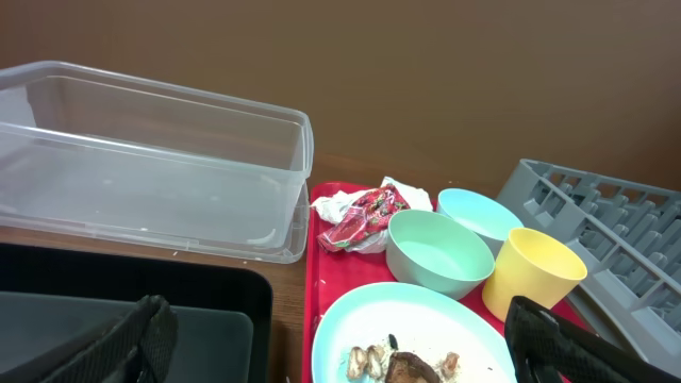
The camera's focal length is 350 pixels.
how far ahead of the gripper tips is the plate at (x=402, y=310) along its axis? 0.175 m ahead.
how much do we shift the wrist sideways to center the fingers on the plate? Approximately 0.059 m right.
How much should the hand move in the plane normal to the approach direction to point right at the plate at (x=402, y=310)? Go 0.059 m right and 0.173 m down.
